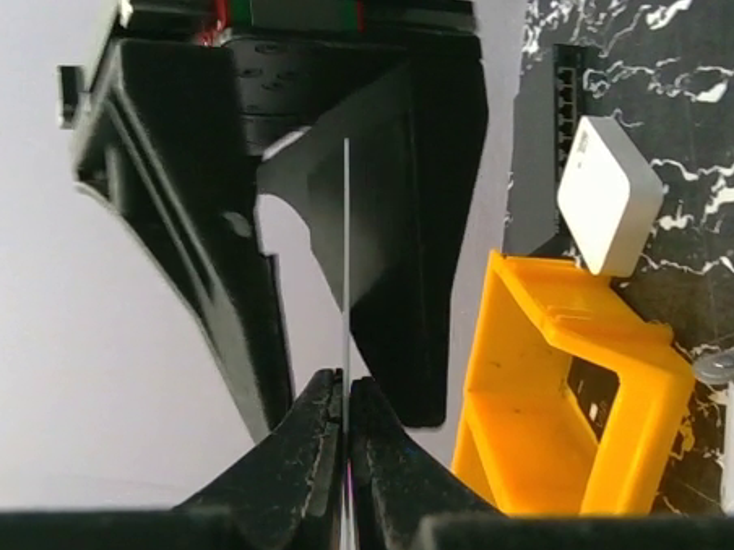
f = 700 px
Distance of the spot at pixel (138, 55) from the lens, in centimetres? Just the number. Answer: 12.7
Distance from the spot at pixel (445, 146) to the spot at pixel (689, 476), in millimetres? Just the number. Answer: 293
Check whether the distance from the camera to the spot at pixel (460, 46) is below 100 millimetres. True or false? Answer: False.
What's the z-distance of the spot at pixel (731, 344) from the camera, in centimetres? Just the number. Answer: 34.1
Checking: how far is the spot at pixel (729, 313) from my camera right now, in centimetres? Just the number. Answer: 34.5
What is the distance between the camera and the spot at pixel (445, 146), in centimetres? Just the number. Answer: 15.3
